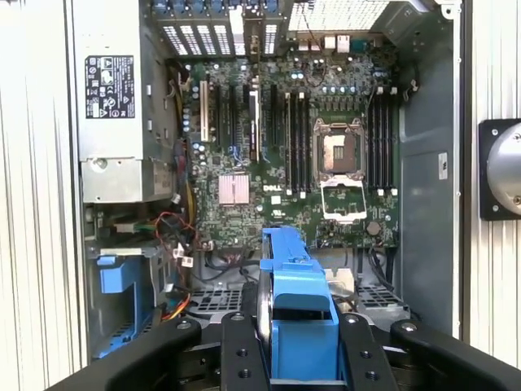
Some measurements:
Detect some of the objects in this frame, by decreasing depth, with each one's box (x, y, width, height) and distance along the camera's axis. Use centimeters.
- black RAM slot: [366, 99, 9, 90]; 49.2 cm
- black RAM slot: [370, 95, 9, 94]; 49.2 cm
- CPU socket: [313, 118, 53, 64]; 49.0 cm
- black RAM slot: [377, 94, 9, 95]; 48.8 cm
- green motherboard: [183, 51, 216, 197]; 48.8 cm
- black RAM slot: [296, 96, 9, 95]; 48.8 cm
- black RAM slot: [290, 93, 10, 99]; 48.7 cm
- black RAM slot: [304, 96, 8, 96]; 48.6 cm
- black RAM slot: [387, 95, 10, 93]; 48.6 cm
- black RAM slot: [299, 96, 10, 95]; 48.4 cm
- black RAM slot: [229, 85, 9, 62]; 48.4 cm
- black RAM slot: [284, 96, 8, 93]; 48.3 cm
- black RAM slot: [269, 84, 10, 62]; 48.2 cm
- black RAM slot: [213, 86, 11, 61]; 47.9 cm
- blue plastic bracket: [97, 256, 51, 102]; 35.5 cm
- blue plastic bracket: [260, 226, 79, 154]; 10.1 cm

